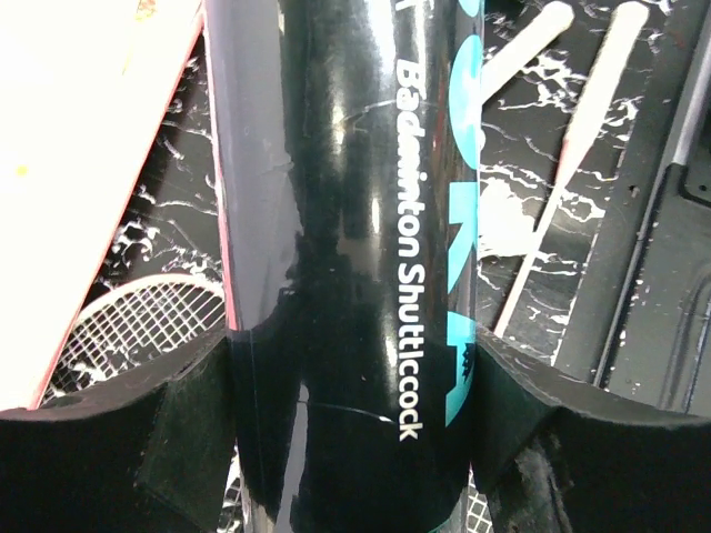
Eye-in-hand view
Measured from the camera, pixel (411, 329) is 3.5 inches away.
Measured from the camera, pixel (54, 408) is 2.8 inches away.
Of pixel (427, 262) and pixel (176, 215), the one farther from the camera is pixel (176, 215).
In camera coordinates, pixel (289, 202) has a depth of 3.3 inches.
